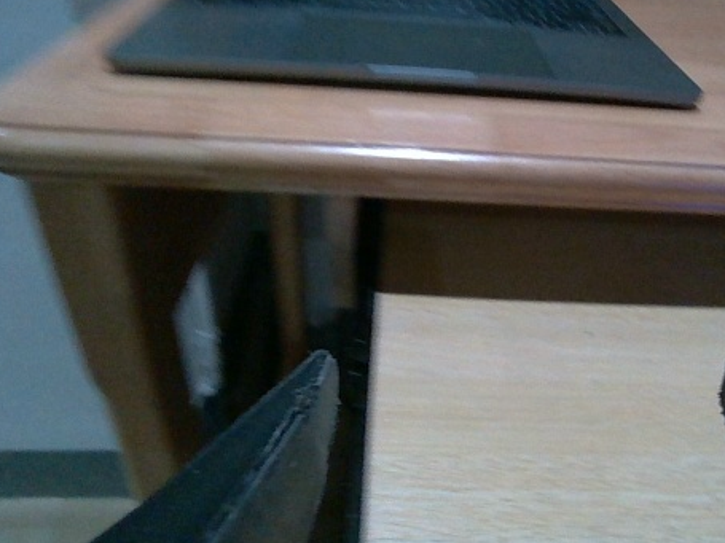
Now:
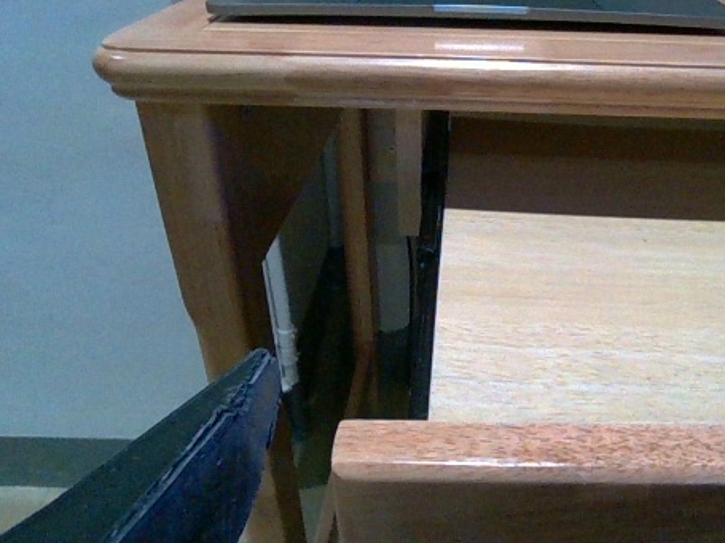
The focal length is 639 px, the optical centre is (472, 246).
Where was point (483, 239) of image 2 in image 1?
[420, 336]
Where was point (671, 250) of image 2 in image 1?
[616, 348]
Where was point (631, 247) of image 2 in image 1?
[576, 344]
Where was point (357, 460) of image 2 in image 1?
out of view
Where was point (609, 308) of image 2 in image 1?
[553, 430]
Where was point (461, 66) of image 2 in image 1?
[400, 157]
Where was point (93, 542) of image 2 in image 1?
on the gripper
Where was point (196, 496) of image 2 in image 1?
on the gripper
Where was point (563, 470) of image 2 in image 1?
out of view
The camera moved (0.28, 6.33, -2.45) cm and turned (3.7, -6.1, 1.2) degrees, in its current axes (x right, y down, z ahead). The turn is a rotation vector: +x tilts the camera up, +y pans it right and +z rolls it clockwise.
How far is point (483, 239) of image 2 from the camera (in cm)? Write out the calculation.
Same point in image 1: (420, 336)
Lens distortion: small
With the camera's turn undone = (420, 336) rotated by (-3.7, 6.1, -1.2) degrees = (490, 379)
Parallax in y = 379 - 239 = 140 px
Pixels from centre = 379 - 246 = 133 px
Depth = (focal length * move down - pixels from centre * move ahead) / parallax = (639 * 6.33 - 133 * (-2.45)) / 140 = (4044.87 - (-325.85)) / 140 = 4370.72 / 140 = 31.2 cm
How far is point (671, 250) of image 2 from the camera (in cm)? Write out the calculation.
Same point in image 1: (616, 348)
Lens distortion: small
With the camera's turn undone = (616, 348) rotated by (-3.7, 6.1, -1.2) degrees = (695, 391)
Parallax in y = 391 - 250 = 141 px
Pixels from centre = 391 - 246 = 145 px
Depth = (focal length * move down - pixels from centre * move ahead) / parallax = (639 * 6.33 - 145 * (-2.45)) / 141 = (4044.87 - (-355.25)) / 141 = 4400.12 / 141 = 31.2 cm
